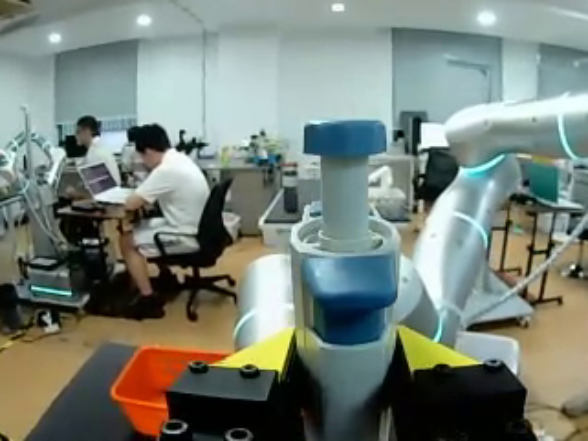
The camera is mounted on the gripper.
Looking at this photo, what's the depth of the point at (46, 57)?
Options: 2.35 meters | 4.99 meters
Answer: 4.99 meters
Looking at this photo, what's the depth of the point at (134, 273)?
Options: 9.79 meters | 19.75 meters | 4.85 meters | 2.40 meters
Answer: 2.40 meters
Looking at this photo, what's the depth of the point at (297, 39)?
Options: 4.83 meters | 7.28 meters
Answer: 4.83 meters
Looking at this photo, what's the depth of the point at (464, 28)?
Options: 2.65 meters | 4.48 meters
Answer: 4.48 meters
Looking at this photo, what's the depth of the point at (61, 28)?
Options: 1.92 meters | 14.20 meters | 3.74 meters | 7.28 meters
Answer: 3.74 meters
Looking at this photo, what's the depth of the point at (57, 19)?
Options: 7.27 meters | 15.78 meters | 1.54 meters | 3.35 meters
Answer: 3.35 meters
